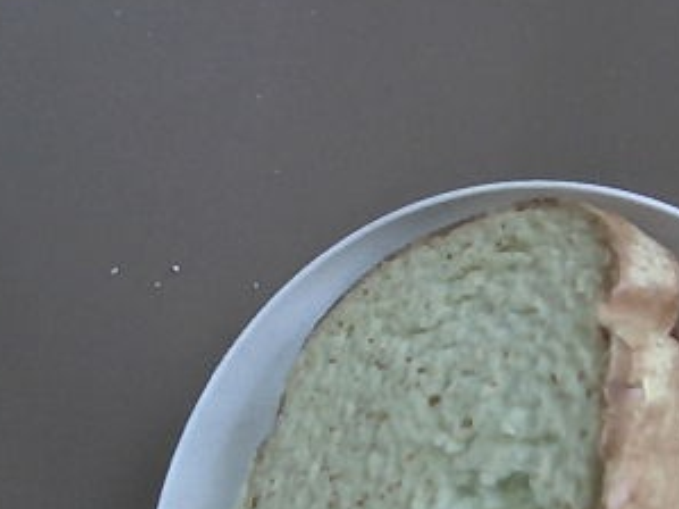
[request] farther from camera: the spot at (207, 412) or the spot at (289, 385)?
[reply] The more distant is the spot at (207, 412).
[request] whats closer to the camera the spot at (273, 469) or the spot at (291, 92)
[reply] The spot at (273, 469) is nearer the lens.
[request] How far off is the spot at (416, 92) from whoever took this picture?
[reply] 11.9 inches, roughly.
